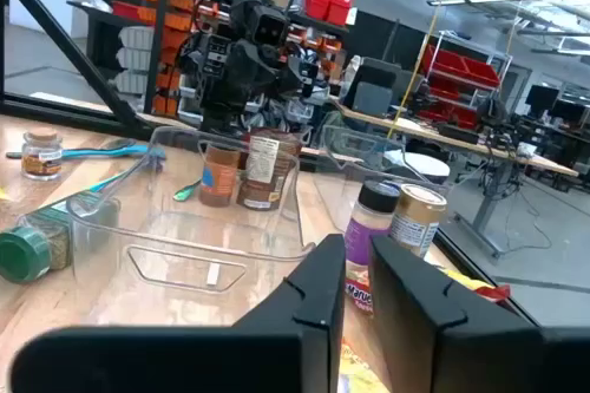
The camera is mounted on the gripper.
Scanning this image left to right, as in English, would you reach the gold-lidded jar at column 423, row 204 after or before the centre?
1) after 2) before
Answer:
1) after
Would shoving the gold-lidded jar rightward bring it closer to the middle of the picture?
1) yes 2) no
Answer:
2) no
